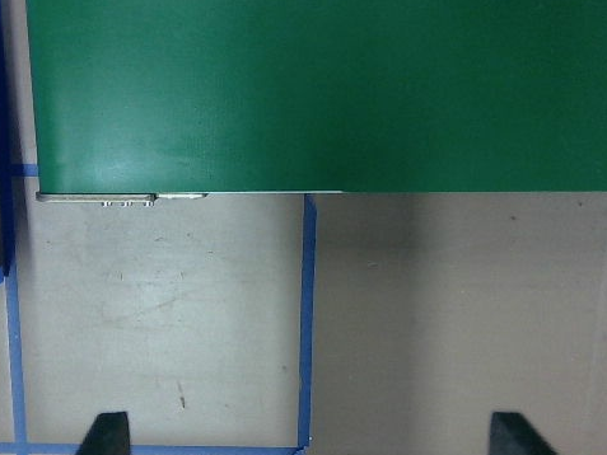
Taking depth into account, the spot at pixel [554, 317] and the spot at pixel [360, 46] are 28 cm apart.
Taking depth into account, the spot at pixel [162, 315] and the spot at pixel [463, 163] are 26 cm apart.
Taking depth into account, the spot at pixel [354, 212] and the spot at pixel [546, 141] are 15 cm apart.
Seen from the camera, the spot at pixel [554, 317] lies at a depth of 49 cm.
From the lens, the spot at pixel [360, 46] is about 38 cm away.
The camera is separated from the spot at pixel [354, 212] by 47 cm.
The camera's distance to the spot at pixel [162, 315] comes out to 48 cm.
